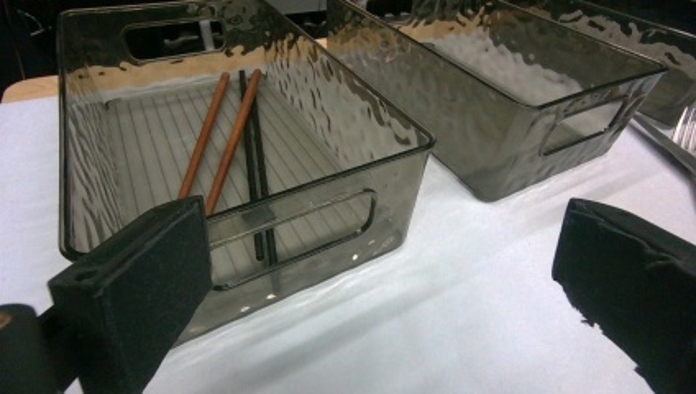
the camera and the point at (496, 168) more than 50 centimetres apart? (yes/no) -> No.
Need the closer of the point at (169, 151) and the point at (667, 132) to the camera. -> The point at (169, 151).
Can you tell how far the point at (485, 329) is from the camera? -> 18.5 centimetres.
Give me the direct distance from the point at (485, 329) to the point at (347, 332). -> 7.2 centimetres.
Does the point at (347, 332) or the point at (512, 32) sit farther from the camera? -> The point at (512, 32).
